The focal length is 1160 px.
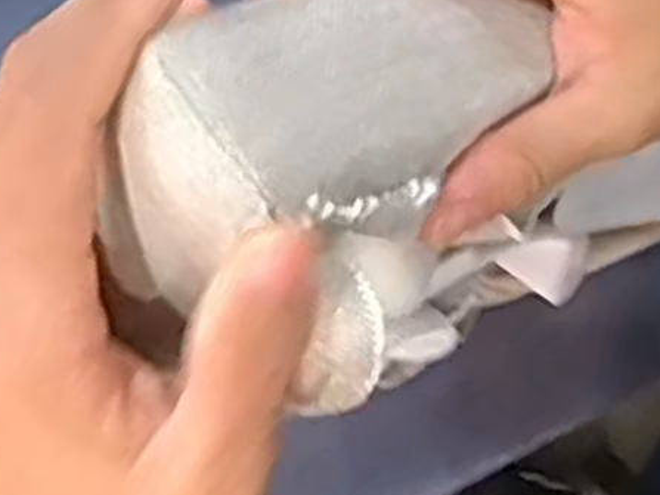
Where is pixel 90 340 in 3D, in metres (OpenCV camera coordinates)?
(-0.047, 0.018, 0.252)

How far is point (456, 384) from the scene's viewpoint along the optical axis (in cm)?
77.9

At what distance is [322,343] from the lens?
24.7cm

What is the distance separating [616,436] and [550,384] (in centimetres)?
5.7

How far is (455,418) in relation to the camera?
0.783 m

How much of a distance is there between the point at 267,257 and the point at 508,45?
0.106 meters

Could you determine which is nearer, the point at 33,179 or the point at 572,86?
the point at 33,179

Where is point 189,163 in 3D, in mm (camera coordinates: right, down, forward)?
(-28, -18, 247)

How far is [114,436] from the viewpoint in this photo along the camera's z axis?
0.821 ft

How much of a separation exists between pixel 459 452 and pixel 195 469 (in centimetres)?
56.1

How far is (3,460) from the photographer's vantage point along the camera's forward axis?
0.260m

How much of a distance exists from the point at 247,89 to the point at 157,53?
0.75 inches

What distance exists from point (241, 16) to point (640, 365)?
1.847 ft

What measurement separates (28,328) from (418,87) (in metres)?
0.099

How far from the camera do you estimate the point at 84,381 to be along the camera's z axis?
250 mm

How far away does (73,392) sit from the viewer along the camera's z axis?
0.249 m

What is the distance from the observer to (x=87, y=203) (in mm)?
247

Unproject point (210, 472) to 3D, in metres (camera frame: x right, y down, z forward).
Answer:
(-0.023, 0.045, 0.246)

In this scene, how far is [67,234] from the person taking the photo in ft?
0.806
